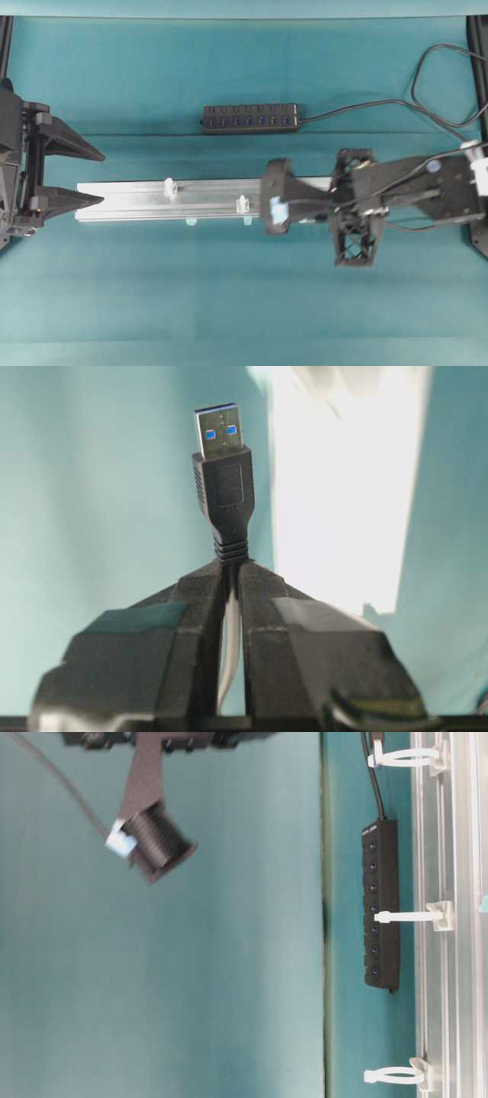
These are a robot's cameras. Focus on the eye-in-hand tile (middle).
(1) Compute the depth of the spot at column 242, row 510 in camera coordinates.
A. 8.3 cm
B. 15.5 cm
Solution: B
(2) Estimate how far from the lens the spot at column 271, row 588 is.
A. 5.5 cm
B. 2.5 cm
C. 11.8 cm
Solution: C
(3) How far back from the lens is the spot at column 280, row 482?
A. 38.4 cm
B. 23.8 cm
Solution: B
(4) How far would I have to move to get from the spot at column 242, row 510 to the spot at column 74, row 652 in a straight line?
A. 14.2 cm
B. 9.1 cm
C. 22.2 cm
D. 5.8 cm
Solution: B
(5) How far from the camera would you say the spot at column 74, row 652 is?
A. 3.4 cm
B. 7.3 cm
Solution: B
